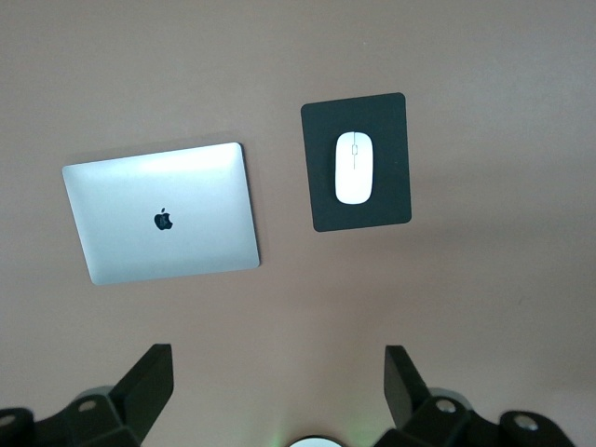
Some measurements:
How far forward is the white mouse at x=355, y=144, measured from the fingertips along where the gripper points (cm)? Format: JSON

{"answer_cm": 40.7}

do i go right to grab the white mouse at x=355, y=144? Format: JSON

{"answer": true}

